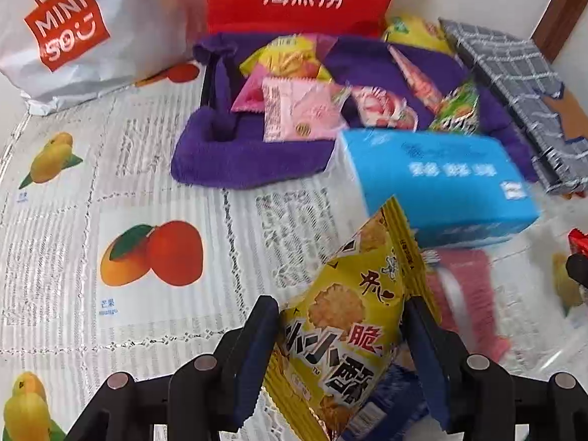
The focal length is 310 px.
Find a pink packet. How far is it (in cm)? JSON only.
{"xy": [302, 110], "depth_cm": 23.2}
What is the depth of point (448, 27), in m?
0.400
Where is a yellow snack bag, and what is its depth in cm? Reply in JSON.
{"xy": [405, 28], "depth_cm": 38.3}
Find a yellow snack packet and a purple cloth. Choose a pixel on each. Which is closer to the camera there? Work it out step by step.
Yellow snack packet: pixel (339, 339), depth ≈ 10.3 cm
Purple cloth: pixel (221, 148), depth ≈ 20.5 cm
Comparison: 10.3 < 20.5
Closer to the camera: yellow snack packet
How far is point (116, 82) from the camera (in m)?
0.260
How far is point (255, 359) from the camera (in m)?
0.086
